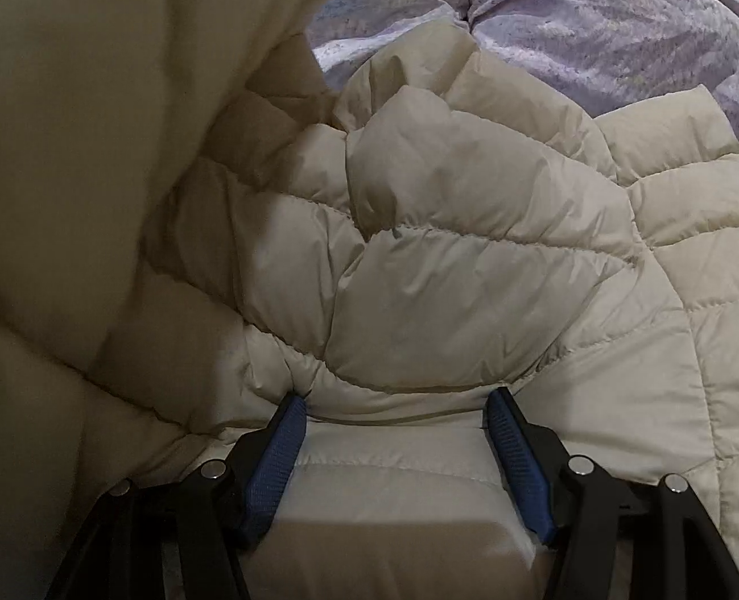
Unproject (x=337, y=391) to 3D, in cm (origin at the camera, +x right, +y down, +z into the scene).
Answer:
(-1.1, 3.1, 11.5)

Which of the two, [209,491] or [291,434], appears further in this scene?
[291,434]

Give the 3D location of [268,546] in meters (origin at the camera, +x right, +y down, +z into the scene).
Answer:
(-0.026, 0.059, 0.067)

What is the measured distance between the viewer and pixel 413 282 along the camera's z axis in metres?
0.10

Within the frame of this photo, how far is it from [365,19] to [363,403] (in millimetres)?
377

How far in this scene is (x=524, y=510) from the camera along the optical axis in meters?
0.07

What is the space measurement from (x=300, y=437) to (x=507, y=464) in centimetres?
6.6

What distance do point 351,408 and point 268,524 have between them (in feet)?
0.17

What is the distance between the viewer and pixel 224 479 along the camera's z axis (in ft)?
0.23

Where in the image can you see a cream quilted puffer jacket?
[482,282]

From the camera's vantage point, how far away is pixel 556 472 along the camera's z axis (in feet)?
0.22

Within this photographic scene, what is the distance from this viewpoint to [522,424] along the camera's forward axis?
8.9 centimetres

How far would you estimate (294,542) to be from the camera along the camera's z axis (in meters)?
0.07

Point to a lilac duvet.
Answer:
(626, 26)

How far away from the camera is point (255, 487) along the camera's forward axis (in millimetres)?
72

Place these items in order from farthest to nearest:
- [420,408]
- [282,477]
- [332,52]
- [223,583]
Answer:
[332,52] > [420,408] > [282,477] > [223,583]

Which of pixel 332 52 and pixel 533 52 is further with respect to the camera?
pixel 332 52

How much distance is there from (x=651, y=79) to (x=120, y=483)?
45.9 centimetres

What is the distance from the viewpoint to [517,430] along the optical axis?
0.09 meters
